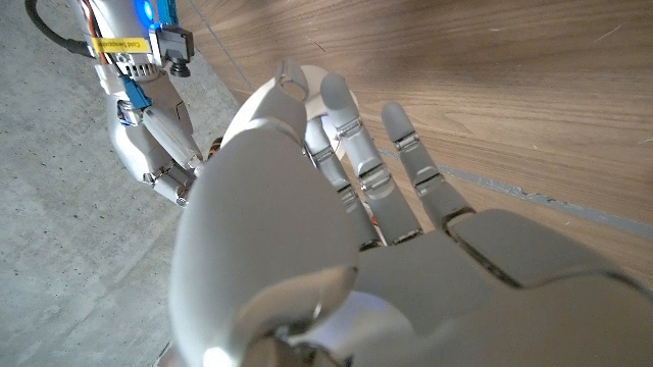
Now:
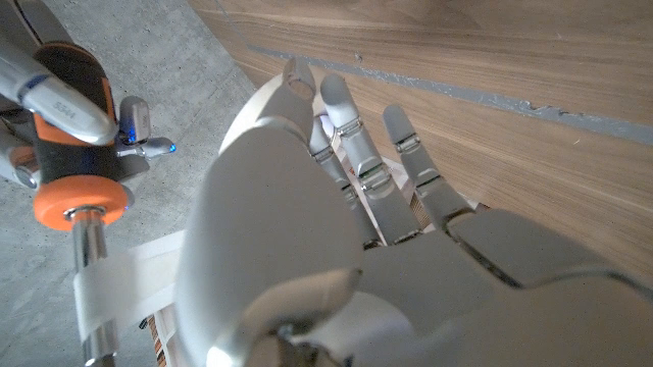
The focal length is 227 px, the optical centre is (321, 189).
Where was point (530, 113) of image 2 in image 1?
[523, 197]
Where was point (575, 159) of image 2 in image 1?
[570, 237]
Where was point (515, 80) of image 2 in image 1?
[506, 171]
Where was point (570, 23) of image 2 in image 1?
[542, 140]
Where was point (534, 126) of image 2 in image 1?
[528, 207]
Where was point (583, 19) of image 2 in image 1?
[550, 139]
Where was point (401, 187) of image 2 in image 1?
hidden
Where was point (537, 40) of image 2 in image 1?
[518, 147]
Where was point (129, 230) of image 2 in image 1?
[142, 281]
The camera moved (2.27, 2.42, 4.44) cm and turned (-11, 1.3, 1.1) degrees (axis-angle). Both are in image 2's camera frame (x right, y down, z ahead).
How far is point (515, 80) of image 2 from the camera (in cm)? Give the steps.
Same point in image 1: (506, 171)
Lens distortion: small, but non-square pixels can throw off triangulation
Depth ~ 23.0 cm
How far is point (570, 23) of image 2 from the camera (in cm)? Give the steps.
Same point in image 1: (542, 140)
Lens distortion: small, but non-square pixels can throw off triangulation
Depth ~ 17.2 cm
